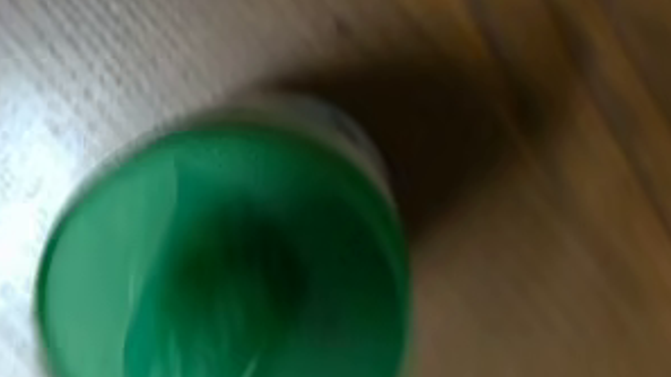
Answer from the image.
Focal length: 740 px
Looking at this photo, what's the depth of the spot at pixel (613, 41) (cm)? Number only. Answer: 19.4
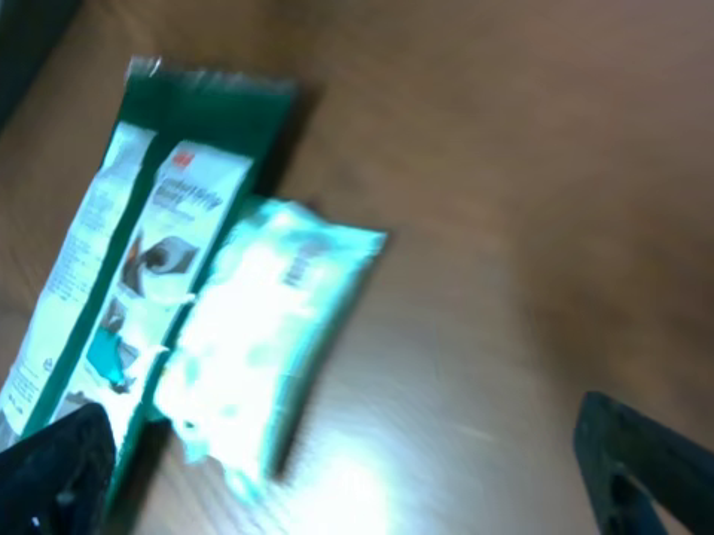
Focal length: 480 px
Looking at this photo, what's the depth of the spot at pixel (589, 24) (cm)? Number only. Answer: 21.1
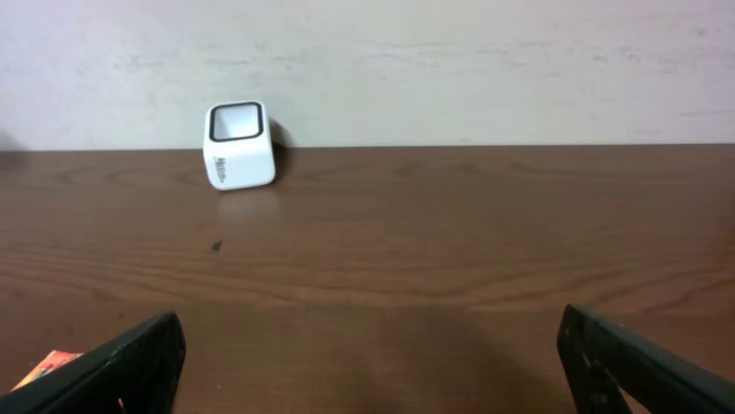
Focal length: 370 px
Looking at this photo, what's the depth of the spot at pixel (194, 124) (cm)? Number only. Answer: 61.2
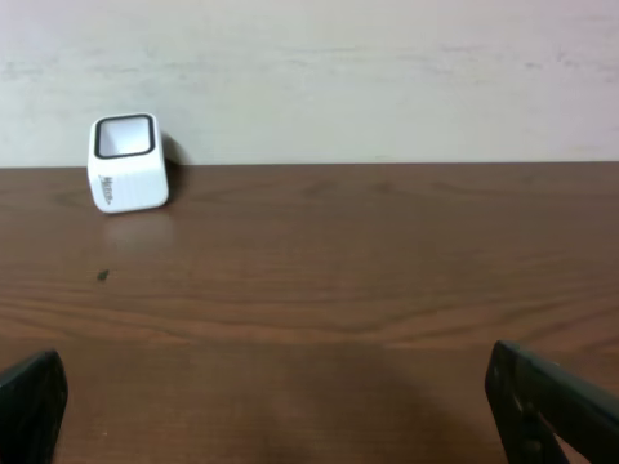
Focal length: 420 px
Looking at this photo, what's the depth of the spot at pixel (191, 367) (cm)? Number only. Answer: 29.2
